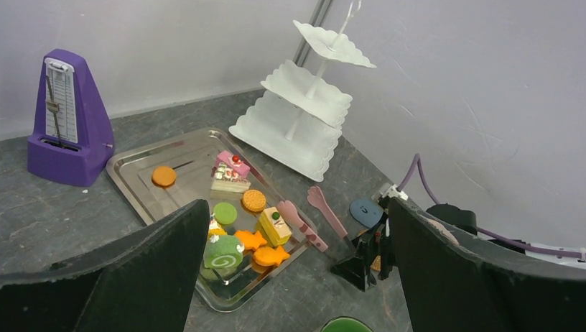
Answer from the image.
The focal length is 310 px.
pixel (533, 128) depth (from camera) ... 25.2 in
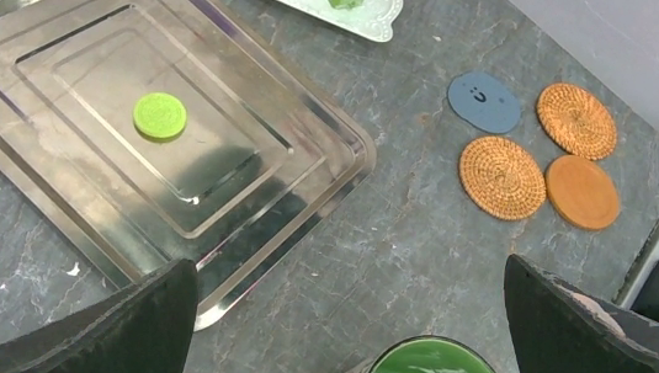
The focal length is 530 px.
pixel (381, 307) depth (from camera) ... 17.7 in
